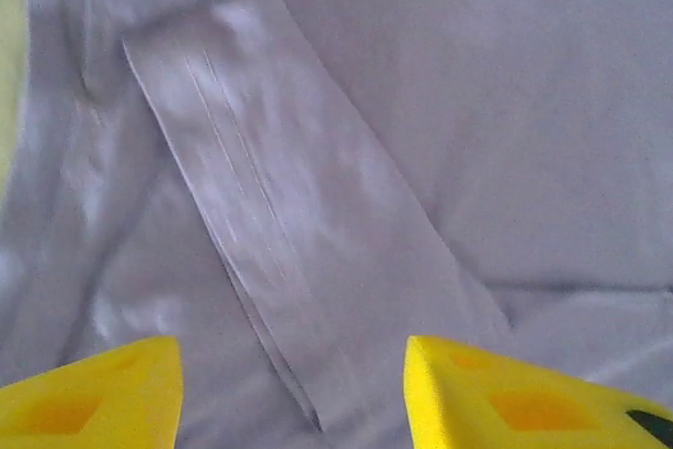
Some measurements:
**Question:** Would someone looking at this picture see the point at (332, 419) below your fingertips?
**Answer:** Yes

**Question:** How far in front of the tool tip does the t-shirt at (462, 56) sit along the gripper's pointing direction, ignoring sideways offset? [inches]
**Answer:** 5.9 in

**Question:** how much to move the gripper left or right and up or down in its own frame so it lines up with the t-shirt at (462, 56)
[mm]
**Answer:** Right: 76 mm / up: 22 mm

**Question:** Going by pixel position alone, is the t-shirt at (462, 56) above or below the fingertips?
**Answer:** Above

